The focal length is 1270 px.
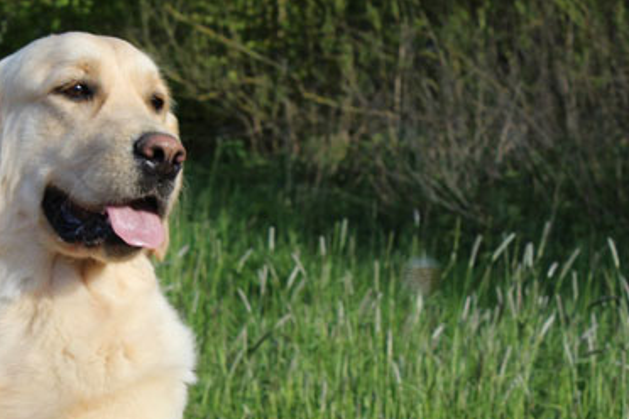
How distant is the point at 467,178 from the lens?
10172mm

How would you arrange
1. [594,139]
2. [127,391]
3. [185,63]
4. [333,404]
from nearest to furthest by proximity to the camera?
[127,391] → [333,404] → [594,139] → [185,63]

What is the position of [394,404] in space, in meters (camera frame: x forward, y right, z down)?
(4.62, 0.29, 0.70)

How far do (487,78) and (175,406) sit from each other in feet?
24.4

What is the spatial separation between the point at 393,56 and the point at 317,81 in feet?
5.47

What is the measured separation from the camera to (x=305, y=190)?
11.5 metres

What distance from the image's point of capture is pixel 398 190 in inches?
437

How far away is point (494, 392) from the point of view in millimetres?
4691

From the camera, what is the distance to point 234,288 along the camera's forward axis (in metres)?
6.30

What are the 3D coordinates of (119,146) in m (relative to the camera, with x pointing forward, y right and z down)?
(3.35, -0.52, -0.17)

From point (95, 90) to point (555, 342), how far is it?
2.94 metres

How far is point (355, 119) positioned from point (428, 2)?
1.71 metres

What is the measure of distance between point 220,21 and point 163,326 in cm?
1179

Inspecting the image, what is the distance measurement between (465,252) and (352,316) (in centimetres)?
436

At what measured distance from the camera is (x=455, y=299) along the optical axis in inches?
244

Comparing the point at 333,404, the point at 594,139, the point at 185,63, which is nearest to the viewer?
the point at 333,404

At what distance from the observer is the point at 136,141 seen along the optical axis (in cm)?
335

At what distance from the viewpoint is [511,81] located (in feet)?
34.6

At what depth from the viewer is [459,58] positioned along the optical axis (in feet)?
39.4

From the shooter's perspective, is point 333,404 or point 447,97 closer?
point 333,404

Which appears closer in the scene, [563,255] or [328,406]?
[328,406]

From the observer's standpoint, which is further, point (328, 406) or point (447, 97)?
point (447, 97)

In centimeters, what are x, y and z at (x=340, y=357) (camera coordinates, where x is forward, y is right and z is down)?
(485, 10, 56)
